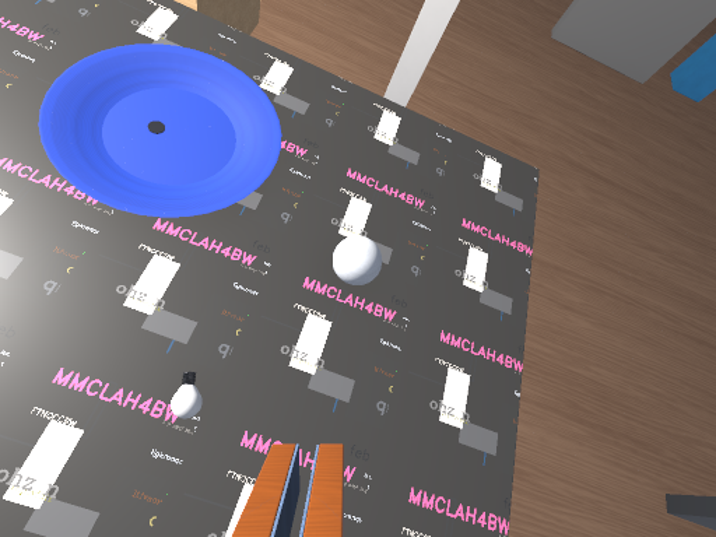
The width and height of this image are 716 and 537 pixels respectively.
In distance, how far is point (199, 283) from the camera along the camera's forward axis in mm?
445

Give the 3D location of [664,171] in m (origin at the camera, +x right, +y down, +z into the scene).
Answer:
(1.613, -0.511, 2.197)

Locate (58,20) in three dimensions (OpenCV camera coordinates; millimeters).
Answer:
(-383, -317, 534)

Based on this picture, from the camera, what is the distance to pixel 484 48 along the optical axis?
219.7cm

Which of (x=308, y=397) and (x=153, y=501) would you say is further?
(x=308, y=397)

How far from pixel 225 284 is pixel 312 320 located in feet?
0.334

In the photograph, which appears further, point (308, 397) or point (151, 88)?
point (151, 88)

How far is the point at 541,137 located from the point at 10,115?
206.2cm

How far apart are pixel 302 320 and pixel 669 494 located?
5.217 ft

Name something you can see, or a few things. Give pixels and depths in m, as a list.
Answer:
- ball (357, 260): 0.450 m
- bulb (186, 397): 0.372 m
- plate (175, 162): 0.492 m
- coin (157, 127): 0.502 m

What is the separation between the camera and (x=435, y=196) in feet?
1.941

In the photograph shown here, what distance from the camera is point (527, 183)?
658mm

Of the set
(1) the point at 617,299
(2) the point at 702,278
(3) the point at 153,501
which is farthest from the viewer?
(2) the point at 702,278

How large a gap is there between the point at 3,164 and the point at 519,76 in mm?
2305

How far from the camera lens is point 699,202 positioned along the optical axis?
85.44 inches

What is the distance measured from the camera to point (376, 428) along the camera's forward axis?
0.434 meters

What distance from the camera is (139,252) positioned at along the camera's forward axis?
440 mm

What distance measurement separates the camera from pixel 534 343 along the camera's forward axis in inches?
59.27
